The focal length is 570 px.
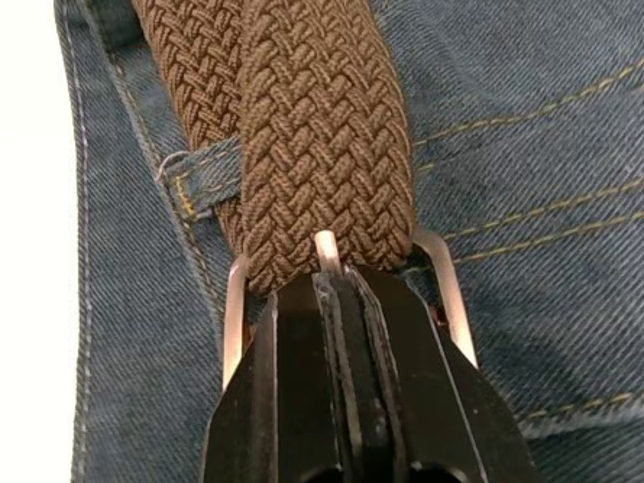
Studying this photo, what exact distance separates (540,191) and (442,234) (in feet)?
0.065

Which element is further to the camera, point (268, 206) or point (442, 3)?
point (442, 3)

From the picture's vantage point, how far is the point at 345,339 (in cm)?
7.0

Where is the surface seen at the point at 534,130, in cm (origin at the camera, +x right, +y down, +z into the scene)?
(4.3, -2.2, 11.7)

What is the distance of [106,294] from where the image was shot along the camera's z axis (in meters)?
0.131

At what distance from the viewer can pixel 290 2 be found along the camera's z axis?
0.359 ft

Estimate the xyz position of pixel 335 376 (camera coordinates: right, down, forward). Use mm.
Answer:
(1, 15, 65)

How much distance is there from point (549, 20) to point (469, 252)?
0.195 ft

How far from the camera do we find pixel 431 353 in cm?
6.8

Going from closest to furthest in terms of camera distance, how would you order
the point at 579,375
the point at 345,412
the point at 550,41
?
the point at 345,412 → the point at 579,375 → the point at 550,41

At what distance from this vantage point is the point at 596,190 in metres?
0.106

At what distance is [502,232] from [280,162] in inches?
1.74

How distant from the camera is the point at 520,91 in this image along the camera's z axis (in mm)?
123

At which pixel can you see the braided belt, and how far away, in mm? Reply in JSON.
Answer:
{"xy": [322, 93], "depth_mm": 100}

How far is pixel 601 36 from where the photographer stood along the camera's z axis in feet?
0.401

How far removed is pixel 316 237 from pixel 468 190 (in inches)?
1.55

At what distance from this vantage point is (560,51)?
124 mm

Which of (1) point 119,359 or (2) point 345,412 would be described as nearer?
(2) point 345,412

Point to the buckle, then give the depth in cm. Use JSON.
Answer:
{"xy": [336, 285], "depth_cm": 7.8}
